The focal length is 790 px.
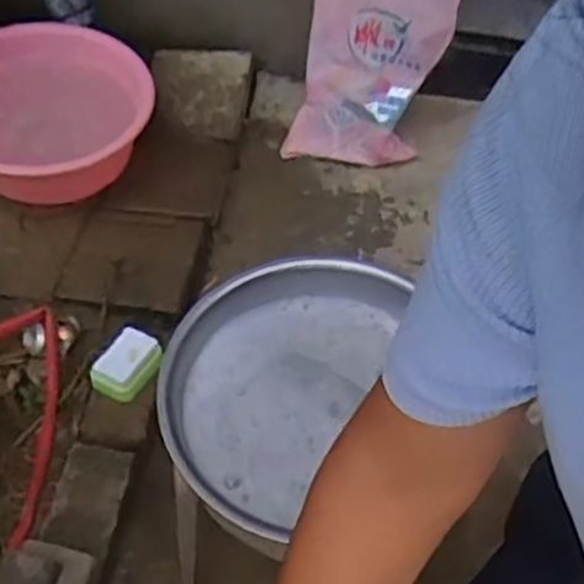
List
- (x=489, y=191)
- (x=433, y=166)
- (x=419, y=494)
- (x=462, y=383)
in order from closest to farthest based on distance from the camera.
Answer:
1. (x=489, y=191)
2. (x=462, y=383)
3. (x=419, y=494)
4. (x=433, y=166)

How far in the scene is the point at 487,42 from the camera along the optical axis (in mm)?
2039

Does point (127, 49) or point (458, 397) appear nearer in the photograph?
point (458, 397)

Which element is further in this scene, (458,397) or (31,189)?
(31,189)

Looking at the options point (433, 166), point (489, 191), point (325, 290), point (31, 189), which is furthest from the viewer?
point (433, 166)

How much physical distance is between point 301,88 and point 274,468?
1.31m

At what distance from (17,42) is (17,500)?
3.457ft

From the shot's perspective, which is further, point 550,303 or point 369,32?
point 369,32

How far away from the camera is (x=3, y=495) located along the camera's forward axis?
4.124 feet

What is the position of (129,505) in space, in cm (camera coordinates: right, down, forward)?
(-25.8, 34.0, 125.8)

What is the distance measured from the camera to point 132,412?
132.3 centimetres

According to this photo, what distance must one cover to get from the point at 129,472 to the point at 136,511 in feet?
0.21

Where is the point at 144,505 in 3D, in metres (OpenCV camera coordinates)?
(-0.237, 0.345, 1.273)

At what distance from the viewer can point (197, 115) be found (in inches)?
72.76

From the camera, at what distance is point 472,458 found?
421 mm

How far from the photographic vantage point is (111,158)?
5.341 ft

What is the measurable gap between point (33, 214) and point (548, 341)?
1483mm

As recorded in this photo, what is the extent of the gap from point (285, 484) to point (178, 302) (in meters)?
0.79

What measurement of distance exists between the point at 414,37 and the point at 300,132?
0.33 metres

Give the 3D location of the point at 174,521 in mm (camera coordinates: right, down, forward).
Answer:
(-191, 373, 1279)

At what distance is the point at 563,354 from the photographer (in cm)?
32.2

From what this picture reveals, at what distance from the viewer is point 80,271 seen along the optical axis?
1691 mm

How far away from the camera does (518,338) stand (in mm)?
334
